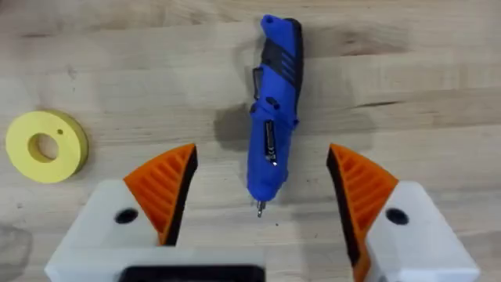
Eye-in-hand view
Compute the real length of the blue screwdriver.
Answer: 20.2 cm
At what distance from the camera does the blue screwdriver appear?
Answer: 30.7 cm
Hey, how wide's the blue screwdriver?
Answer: 5.2 cm
